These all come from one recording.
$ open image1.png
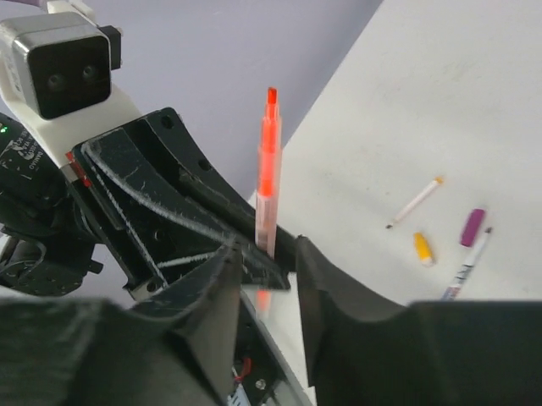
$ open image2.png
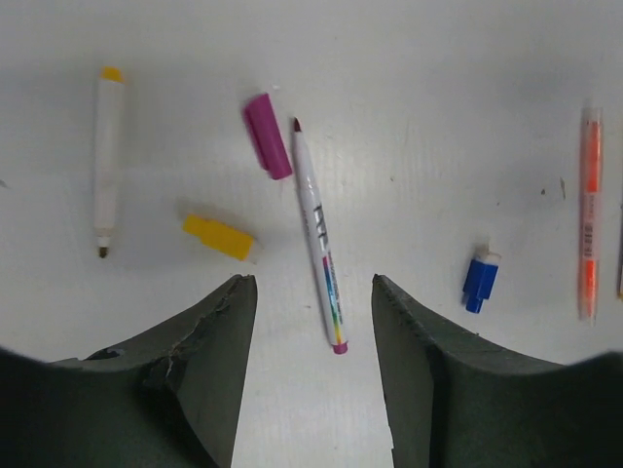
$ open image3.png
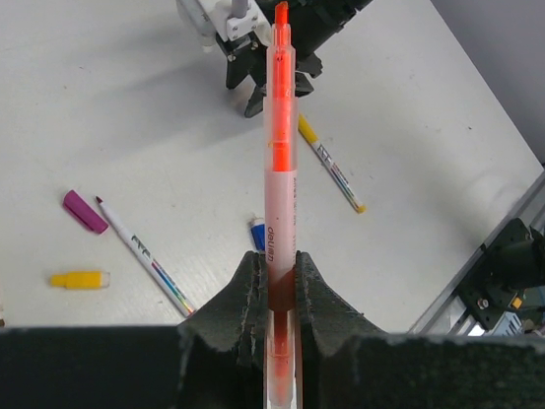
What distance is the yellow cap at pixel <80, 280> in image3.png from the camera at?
30.2 cm
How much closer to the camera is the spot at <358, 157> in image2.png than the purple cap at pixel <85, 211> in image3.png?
10.9 cm
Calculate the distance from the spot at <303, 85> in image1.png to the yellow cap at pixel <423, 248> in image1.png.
49.1 cm
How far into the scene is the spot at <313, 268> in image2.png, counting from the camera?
21.9 cm
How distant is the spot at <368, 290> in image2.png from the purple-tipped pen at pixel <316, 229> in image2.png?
5.3 cm
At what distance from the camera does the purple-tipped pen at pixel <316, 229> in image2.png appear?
20.9 cm
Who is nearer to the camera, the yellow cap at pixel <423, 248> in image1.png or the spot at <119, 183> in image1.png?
the spot at <119, 183> in image1.png
